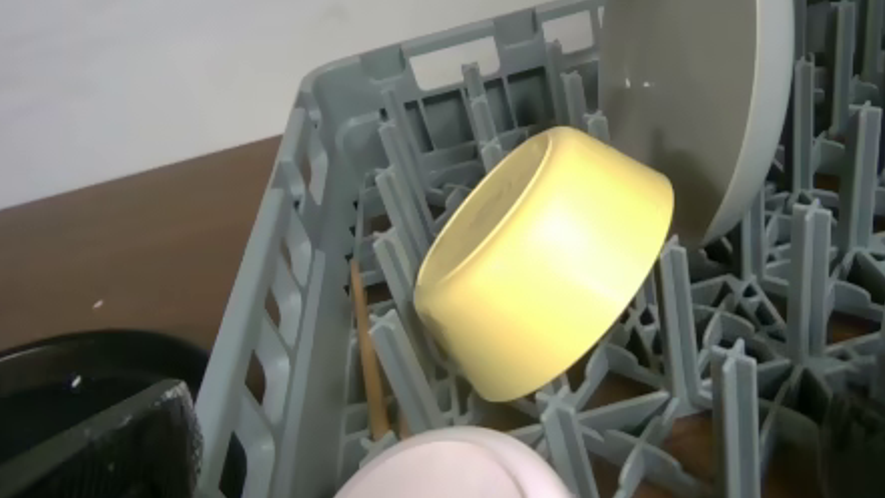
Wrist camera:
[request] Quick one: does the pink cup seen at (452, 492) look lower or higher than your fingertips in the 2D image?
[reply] lower
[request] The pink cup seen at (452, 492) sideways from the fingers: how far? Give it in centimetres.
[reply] left: 1.1
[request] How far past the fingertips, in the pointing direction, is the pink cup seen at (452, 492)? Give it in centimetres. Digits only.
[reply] 2.1
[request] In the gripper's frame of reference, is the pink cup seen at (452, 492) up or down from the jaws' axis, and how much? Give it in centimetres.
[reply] down: 4.1
